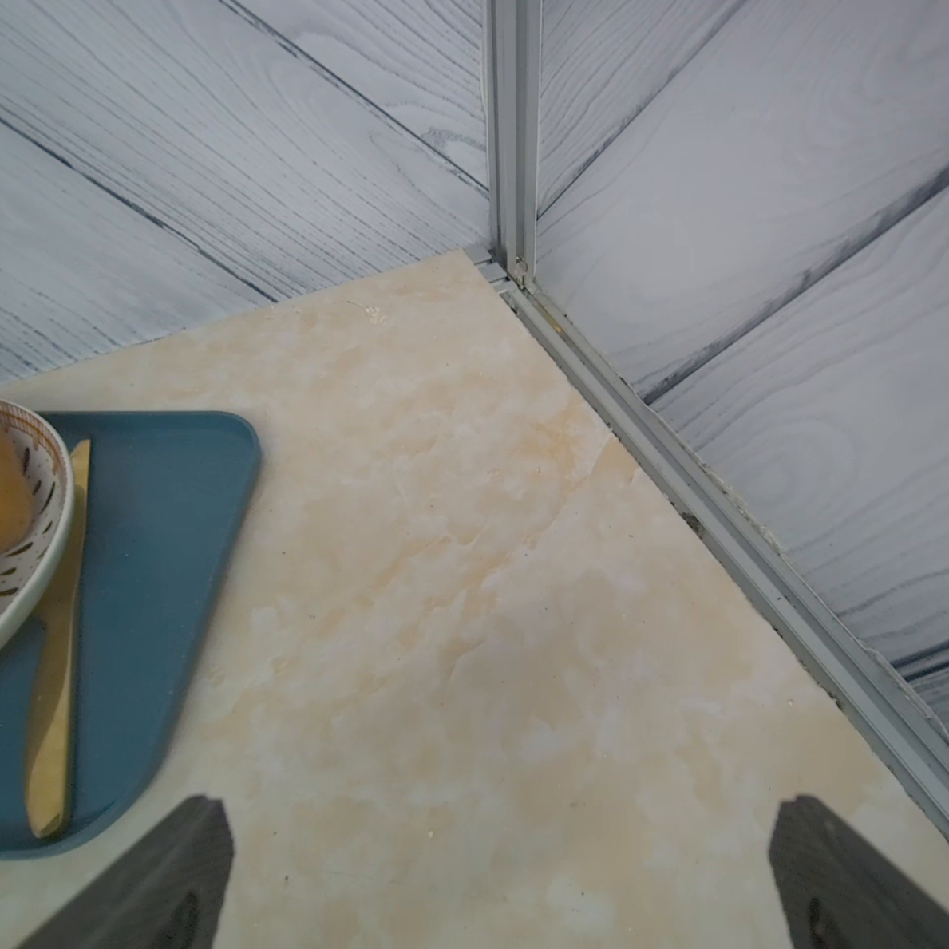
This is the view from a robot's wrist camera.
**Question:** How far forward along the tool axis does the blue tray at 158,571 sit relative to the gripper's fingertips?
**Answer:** About 166 millimeters

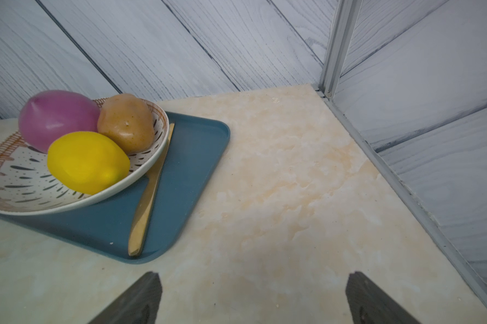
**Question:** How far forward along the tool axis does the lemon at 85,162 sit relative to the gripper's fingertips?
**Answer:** About 102 millimeters

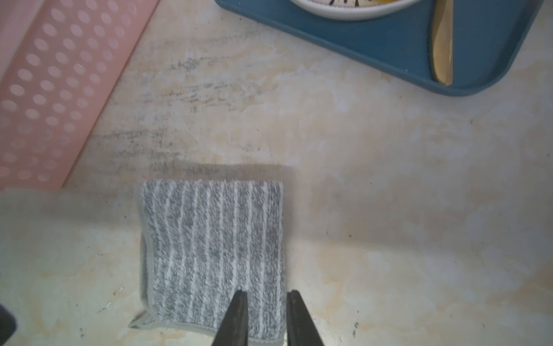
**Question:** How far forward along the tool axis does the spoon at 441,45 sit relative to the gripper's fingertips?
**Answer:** About 142 millimeters

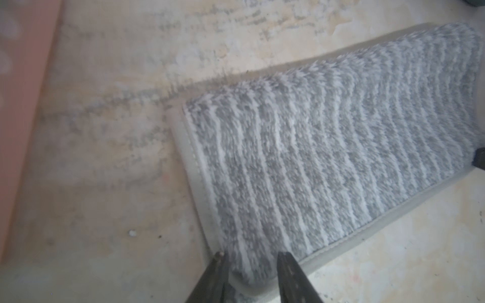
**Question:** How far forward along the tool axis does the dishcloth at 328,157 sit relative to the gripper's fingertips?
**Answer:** About 39 millimeters

